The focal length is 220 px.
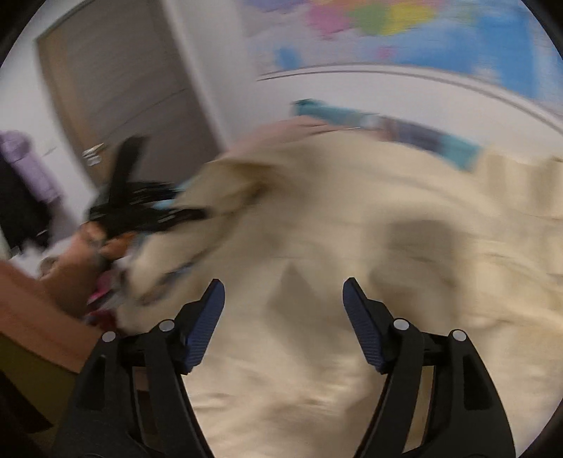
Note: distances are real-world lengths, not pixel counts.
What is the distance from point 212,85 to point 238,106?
32.4 cm

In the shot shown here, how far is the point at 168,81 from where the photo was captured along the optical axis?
3.139ft

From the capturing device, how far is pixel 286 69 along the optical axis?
0.492 metres

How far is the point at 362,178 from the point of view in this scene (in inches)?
9.82

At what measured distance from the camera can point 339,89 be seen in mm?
408

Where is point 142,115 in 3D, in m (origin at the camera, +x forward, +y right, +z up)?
(0.981, -0.854, 0.693)

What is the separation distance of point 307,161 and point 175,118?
48.45 inches

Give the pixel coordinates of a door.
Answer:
[116, 94]

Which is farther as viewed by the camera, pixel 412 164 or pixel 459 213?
pixel 412 164

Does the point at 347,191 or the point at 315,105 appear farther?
the point at 315,105

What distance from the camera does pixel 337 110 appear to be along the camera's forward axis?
1.491ft

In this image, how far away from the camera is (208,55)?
0.784 meters

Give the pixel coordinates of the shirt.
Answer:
(352, 246)

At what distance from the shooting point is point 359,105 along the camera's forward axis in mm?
396

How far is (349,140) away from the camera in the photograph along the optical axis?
10.88 inches

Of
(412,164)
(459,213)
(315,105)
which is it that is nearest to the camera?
(459,213)

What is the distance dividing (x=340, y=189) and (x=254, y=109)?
0.737m

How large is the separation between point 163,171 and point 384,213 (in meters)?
1.378

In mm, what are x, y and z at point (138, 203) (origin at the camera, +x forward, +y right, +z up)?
(232, -185, 34)
